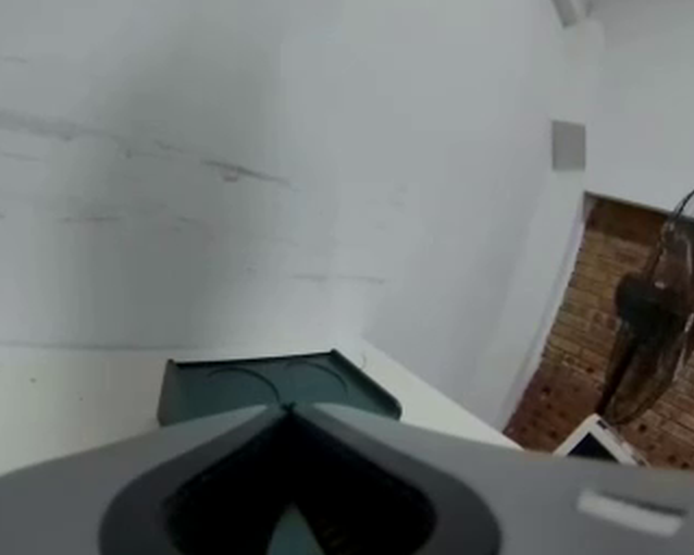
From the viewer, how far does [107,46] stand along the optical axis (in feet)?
0.836

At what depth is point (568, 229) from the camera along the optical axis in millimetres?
1328

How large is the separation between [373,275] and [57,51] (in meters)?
0.659

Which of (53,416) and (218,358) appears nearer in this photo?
(53,416)

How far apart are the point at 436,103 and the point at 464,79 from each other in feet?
0.462

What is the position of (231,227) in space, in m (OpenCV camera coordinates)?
(-0.167, -0.073, 0.453)

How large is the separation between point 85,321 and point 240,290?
0.235 meters

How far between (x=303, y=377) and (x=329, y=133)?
38.0 cm

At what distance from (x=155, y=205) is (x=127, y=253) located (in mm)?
74

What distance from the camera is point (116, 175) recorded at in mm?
318

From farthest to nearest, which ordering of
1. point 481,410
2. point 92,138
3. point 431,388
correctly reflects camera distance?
point 481,410
point 431,388
point 92,138

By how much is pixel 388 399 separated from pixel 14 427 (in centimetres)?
41.9

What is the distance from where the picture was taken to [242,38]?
35.9cm

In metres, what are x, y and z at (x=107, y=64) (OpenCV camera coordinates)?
(-0.262, -0.245, 0.263)

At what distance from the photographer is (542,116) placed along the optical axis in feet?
3.748

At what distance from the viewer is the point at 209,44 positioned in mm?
335

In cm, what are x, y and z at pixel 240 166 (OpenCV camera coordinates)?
(-14.7, -15.8, 42.8)

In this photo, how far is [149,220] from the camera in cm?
36.6

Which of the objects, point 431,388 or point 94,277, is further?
point 431,388

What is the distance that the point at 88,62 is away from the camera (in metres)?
0.247

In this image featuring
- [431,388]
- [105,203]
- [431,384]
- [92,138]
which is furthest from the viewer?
[431,384]

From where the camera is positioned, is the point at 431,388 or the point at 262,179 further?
the point at 431,388

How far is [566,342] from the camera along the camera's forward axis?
58.95 inches
